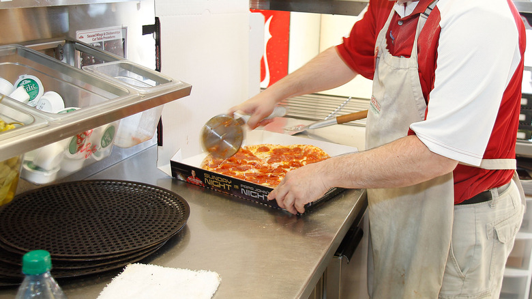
What's the distance to the pizza box from the camera position? Report lengths in cm. Answer: 169 centimeters.
What depth does the camera see the pizza cutter at? Report lengths in cm. Answer: 184 centimeters.
From the camera, how far is the pepperoni pizza? Report lengths in cm. Answer: 193 centimeters.
Depth-wise, the spot at pixel (479,73) or the spot at pixel (335,6): which comes first? Answer: The spot at pixel (479,73).
With the spot at pixel (466,58) as zero, what's the depth of the spot at pixel (387,198)? Report lengths in cm. Answer: 32 centimeters.
Depth estimate for the white plastic cup @ (31,87), please. Report lengths in cm. Answer: 151 centimeters.
Taking depth into account, what's the distance between the pizza box @ (245,187) and the pepperoni pizza @ (265,162)? Report lengths in cm. Answer: 25 centimeters.
